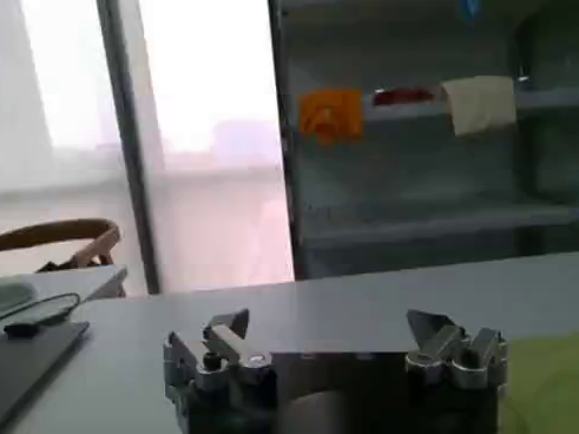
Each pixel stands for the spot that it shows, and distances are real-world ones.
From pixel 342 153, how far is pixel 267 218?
48.2 cm

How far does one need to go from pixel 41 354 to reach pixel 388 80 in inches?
55.53

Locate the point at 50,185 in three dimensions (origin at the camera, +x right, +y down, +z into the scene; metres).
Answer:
(-1.093, -0.142, 1.816)

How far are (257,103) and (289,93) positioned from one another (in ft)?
0.796

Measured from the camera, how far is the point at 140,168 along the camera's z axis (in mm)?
1771

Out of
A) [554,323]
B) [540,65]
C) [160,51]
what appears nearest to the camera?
[554,323]

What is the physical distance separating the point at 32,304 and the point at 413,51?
144.0 centimetres

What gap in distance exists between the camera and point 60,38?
169.6cm

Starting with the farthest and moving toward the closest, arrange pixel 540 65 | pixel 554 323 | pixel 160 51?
pixel 160 51 → pixel 540 65 → pixel 554 323

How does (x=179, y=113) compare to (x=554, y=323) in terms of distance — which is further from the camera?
(x=179, y=113)

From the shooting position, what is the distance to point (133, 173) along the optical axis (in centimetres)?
176.1

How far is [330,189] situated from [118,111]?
984 mm

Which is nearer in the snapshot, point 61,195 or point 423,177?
point 423,177

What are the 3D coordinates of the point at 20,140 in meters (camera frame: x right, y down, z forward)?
(-1.199, -0.339, 1.780)

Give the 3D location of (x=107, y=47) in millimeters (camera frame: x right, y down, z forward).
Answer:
(-761, -710, 1665)

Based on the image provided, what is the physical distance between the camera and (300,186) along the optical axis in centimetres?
153.3

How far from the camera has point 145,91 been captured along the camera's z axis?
67.29 inches

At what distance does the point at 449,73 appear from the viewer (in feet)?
4.872

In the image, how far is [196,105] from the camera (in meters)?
1.709

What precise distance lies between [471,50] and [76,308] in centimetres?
154.8

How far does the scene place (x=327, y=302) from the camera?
1.812ft

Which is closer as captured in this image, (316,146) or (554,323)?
(554,323)

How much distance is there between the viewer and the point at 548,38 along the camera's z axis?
1.293 meters
